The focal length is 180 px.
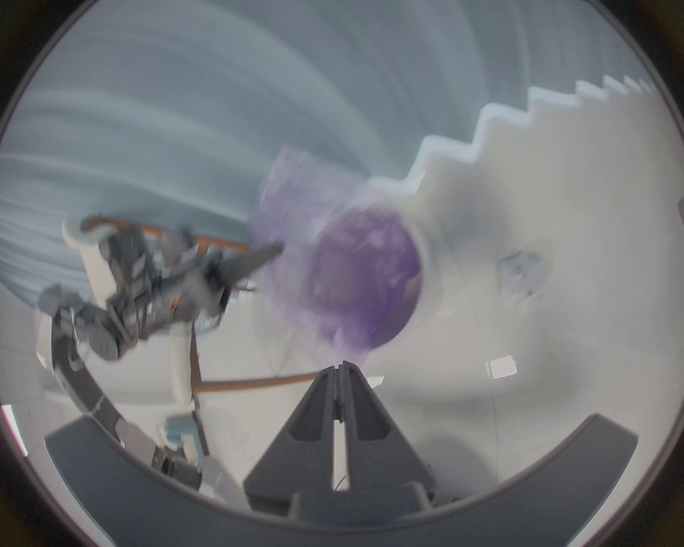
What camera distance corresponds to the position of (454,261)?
373 mm

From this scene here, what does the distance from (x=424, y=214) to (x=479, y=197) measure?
0.142m

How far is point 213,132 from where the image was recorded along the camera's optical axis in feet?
0.771

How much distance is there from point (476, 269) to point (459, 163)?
271 millimetres

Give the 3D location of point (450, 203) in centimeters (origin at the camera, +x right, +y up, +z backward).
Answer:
(26.6, 17.0, -39.0)

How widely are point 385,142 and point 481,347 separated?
475 mm

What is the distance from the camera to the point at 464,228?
36.3 cm

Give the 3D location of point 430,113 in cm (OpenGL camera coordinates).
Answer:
(20.7, 37.1, -31.3)

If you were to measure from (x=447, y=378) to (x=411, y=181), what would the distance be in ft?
1.679

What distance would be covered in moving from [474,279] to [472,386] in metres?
0.229

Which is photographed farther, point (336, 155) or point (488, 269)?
point (336, 155)

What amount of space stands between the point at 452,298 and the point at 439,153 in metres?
0.387

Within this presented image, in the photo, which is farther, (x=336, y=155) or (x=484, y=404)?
(x=336, y=155)

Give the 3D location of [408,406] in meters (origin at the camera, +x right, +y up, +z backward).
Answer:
(0.168, -0.326, -0.379)

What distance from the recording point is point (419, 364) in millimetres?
387

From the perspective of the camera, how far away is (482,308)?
317 mm

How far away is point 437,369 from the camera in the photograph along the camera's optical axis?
0.357 metres

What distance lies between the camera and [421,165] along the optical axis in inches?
17.63

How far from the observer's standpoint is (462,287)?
0.352m

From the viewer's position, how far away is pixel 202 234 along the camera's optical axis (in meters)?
0.440
